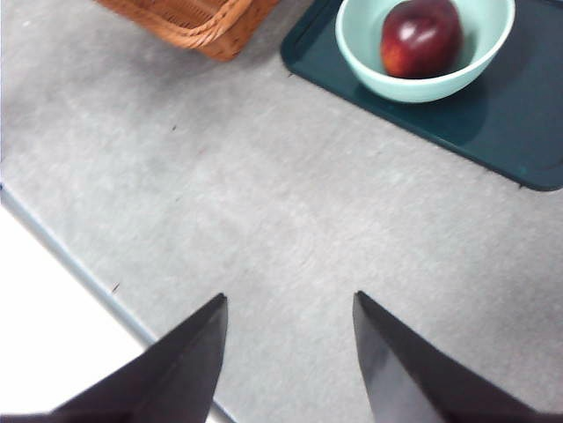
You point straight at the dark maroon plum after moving 0.093 metres right and 0.085 metres up.
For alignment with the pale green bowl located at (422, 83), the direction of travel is right.
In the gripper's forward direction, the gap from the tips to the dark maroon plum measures 0.201 metres.
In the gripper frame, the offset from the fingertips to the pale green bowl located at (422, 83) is 0.090 metres right, 0.055 metres up and 0.176 metres forward.
